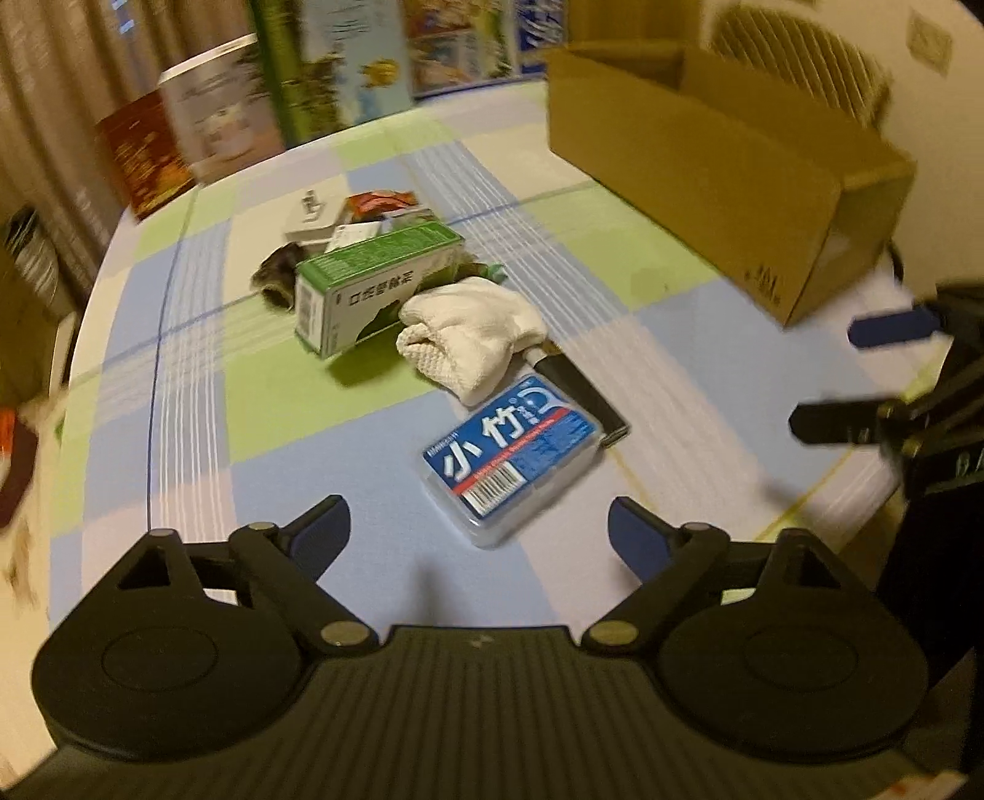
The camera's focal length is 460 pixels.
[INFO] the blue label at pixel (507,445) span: 7.6cm
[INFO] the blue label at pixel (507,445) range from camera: 22.3cm
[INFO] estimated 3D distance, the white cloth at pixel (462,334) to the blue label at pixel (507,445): 6.9cm
